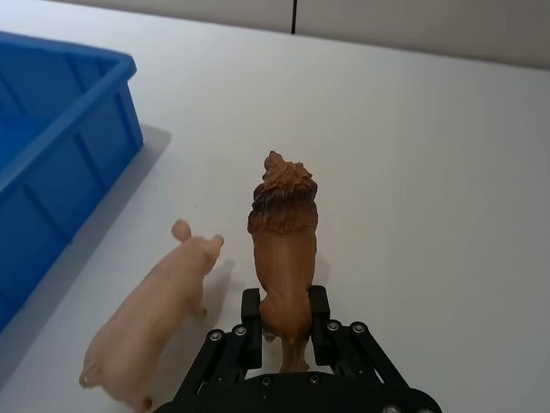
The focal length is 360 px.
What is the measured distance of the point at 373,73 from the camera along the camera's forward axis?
1.266 feet

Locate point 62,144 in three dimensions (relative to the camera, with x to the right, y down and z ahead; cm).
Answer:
(-12.1, -3.5, 20.2)

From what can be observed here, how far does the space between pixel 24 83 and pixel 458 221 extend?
0.352 m

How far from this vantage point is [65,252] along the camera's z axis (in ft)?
0.751

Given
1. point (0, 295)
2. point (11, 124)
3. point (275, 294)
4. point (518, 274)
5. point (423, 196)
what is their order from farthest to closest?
point (11, 124), point (423, 196), point (518, 274), point (0, 295), point (275, 294)

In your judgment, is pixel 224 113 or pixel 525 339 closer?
pixel 525 339

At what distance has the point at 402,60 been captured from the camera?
405 millimetres

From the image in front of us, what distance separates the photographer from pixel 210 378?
127 mm

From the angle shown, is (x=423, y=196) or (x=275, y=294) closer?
(x=275, y=294)

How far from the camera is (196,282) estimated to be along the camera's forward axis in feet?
0.588

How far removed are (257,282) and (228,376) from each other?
0.098 metres

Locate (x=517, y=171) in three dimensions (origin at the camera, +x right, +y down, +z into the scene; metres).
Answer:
(0.198, -0.029, 0.289)

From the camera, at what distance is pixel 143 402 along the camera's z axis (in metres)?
0.170

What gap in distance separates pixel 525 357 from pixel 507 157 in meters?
0.173

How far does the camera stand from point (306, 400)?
102mm

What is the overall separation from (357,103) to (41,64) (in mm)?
269

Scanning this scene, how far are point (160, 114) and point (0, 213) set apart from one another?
0.594 feet

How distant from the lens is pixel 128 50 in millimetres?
403

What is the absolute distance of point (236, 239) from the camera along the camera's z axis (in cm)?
24.0

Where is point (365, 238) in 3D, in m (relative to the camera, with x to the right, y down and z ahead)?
(0.062, 0.022, 0.243)

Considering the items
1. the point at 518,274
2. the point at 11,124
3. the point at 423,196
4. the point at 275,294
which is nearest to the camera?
the point at 275,294

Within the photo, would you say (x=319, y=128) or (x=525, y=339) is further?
(x=319, y=128)

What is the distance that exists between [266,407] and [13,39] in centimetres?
30.9
